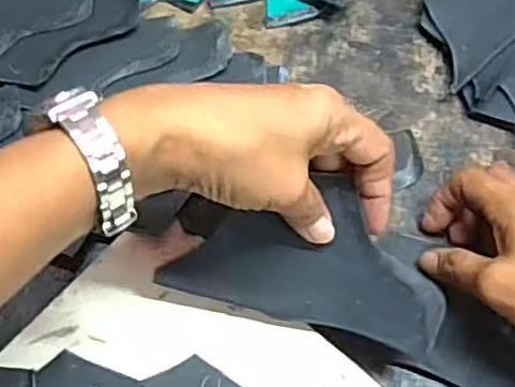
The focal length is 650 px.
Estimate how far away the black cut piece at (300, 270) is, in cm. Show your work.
Endpoints: (158, 270), (430, 349)
Real span ~ 14.4 cm
Apparent span = sqrt((430 - 158)**2 + (349 - 270)**2) = 283 px
Depth = focal length * real span / apparent span = 650 * 14.4 / 283 = 33.1 cm
